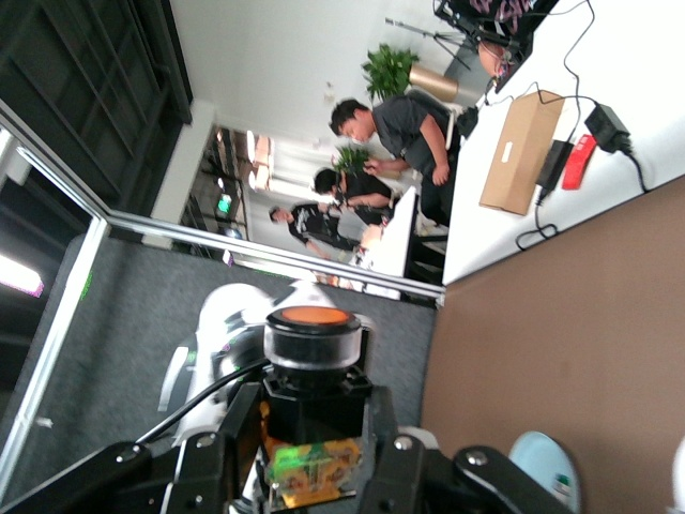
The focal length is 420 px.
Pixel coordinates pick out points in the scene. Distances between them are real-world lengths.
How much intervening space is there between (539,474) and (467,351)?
0.447 metres

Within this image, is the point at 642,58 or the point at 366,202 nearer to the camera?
the point at 642,58

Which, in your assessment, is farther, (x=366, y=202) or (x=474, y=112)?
(x=366, y=202)

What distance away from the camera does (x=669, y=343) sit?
0.579 m

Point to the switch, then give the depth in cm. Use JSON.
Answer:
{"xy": [313, 369], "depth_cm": 13.9}

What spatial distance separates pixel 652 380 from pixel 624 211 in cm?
29.3

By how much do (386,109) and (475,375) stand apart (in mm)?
1807

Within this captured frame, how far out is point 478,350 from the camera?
3.656 feet

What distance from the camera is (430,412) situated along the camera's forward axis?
1319 millimetres

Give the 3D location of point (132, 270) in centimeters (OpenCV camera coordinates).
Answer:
(-71.9, 3.9, 139.0)

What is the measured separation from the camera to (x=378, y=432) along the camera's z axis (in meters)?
0.124

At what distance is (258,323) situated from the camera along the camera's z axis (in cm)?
36.0

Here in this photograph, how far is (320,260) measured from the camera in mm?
1422

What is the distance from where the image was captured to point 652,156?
2.253 feet

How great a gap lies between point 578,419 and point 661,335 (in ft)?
0.690

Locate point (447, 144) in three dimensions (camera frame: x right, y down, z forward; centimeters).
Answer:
(57.5, -64.2, 231.2)

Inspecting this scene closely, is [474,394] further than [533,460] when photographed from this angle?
Yes

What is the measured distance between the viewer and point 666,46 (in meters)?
0.714
